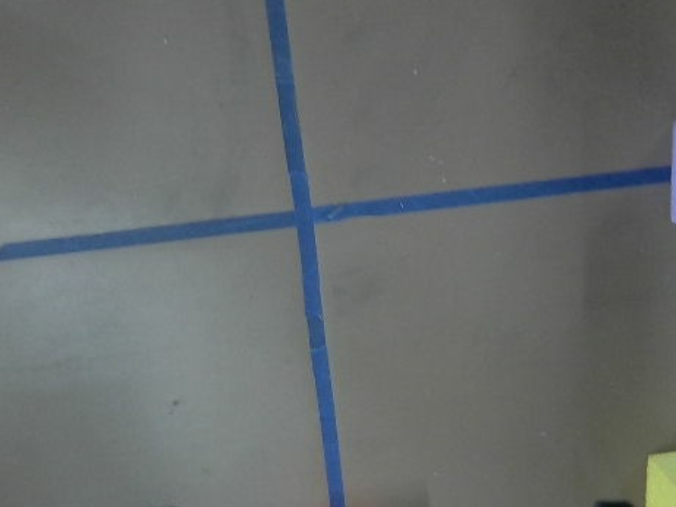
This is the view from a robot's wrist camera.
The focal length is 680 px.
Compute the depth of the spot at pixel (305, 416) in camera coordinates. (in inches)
Approximately 16.8 in.

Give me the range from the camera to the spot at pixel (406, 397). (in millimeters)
That's 427 mm.

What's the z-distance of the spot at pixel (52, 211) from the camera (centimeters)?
I'd say 38.7 cm.

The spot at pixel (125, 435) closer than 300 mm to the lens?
No

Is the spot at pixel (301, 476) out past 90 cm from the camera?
No

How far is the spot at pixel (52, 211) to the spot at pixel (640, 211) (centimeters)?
About 33.9 cm.

